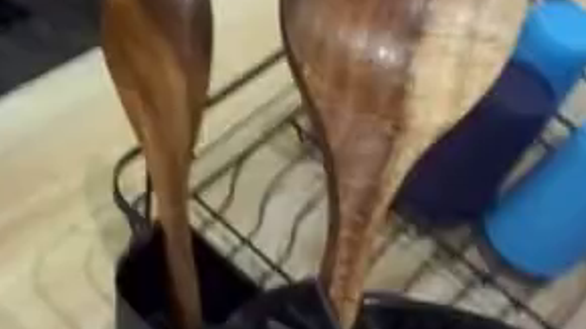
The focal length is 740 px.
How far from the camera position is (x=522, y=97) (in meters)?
0.49

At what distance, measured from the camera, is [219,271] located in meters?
0.36

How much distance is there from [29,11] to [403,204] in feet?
4.80

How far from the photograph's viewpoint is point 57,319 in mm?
439

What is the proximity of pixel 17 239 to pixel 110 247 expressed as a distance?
0.203 ft

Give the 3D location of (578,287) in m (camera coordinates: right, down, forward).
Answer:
(0.206, 0.092, 0.572)

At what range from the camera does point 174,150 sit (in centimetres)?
32.3

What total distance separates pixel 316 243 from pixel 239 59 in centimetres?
17.9

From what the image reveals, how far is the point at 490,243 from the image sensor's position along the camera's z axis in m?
0.57

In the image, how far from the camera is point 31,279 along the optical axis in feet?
1.48

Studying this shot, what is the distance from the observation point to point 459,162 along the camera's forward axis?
0.51 m

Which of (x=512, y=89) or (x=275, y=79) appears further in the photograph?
(x=275, y=79)

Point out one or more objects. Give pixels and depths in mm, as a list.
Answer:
- slim brown spoon (160, 51): 305 mm
- caddy (146, 323): 317 mm

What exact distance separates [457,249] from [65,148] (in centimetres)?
29.7

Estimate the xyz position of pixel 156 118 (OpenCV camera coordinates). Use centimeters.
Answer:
(-6.0, -2.0, 32.0)

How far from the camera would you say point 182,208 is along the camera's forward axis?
0.34 metres

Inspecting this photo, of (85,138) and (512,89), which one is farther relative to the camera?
(85,138)

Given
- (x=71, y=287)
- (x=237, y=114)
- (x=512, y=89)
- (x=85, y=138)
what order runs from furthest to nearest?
(x=237, y=114), (x=85, y=138), (x=512, y=89), (x=71, y=287)
